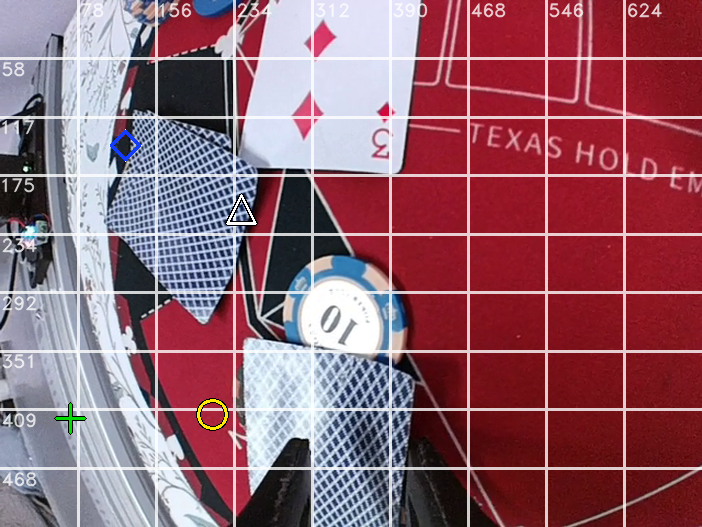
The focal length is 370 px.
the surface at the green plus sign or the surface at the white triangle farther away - the surface at the green plus sign
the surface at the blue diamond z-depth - 168 millimetres
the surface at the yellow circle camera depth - 139 millimetres
